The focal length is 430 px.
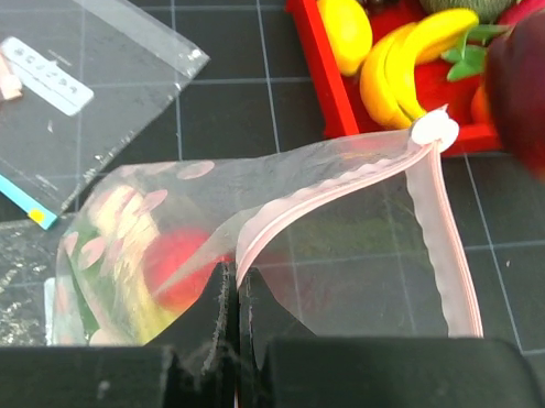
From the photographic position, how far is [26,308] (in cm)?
36.9

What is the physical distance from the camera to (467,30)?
0.492 m

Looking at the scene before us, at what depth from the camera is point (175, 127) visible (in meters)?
0.460

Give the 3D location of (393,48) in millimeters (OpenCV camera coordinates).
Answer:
(123, -158, 454)

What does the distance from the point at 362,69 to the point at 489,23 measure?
0.168 m

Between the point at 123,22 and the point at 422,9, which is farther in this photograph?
the point at 422,9

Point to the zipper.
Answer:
[324, 196]

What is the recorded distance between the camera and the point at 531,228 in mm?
475

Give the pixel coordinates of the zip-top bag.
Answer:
[357, 245]

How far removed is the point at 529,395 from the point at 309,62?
504mm

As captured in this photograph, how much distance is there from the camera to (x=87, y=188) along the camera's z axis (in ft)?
1.377

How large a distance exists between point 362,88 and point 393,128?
52mm

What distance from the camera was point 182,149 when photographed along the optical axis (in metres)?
0.452

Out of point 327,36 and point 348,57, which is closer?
point 327,36

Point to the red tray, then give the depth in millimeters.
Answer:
(318, 58), 439 millimeters

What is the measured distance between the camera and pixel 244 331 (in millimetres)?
88

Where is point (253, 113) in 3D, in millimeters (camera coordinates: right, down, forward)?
(-21, -99, 479)

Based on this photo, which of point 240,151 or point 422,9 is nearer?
point 240,151

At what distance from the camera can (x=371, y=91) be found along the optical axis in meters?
0.452

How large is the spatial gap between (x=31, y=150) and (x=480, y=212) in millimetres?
474
